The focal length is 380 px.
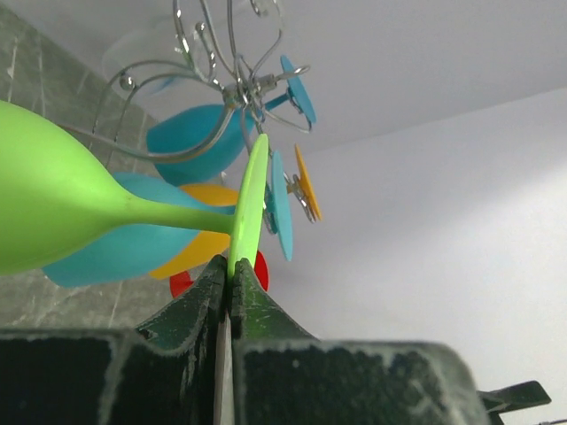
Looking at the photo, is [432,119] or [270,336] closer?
[270,336]

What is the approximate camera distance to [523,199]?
829mm

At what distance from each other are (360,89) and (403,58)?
0.098 m

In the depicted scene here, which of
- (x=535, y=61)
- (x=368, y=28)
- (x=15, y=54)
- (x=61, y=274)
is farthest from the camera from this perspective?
(x=535, y=61)

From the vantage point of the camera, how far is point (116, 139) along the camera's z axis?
24.51 inches

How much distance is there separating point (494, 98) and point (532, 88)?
0.066 m

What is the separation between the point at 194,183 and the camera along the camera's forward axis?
1.259 ft

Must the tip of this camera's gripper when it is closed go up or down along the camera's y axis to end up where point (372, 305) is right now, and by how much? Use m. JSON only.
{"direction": "down", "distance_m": 0.190}

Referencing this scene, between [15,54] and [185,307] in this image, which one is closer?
[185,307]

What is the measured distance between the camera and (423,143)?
0.922 metres

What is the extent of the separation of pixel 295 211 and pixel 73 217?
851mm

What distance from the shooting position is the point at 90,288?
0.502 meters

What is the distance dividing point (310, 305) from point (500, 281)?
15.62 inches

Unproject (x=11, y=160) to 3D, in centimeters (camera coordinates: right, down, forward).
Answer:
(-9.7, -1.9, 12.8)

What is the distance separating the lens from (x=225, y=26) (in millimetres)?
567

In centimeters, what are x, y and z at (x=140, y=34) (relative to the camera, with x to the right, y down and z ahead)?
(-21.3, -26.6, 55.1)

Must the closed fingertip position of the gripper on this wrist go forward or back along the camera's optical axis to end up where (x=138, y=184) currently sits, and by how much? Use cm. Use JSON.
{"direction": "forward", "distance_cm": 11.5}

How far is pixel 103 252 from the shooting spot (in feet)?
0.788

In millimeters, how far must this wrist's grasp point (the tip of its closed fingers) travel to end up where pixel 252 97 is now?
184

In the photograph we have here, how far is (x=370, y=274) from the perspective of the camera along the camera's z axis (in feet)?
2.915

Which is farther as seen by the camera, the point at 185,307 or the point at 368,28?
the point at 368,28

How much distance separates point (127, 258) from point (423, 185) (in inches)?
30.77

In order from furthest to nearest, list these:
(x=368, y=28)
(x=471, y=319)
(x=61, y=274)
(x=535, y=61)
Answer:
(x=471, y=319) > (x=535, y=61) > (x=368, y=28) > (x=61, y=274)

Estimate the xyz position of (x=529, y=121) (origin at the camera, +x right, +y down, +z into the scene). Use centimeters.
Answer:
(52.0, -19.3, 85.9)

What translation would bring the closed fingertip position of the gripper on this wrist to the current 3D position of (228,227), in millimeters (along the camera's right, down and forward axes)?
(-2, -13, 5)

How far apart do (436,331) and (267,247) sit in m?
0.423

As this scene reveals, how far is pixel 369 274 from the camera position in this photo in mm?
890
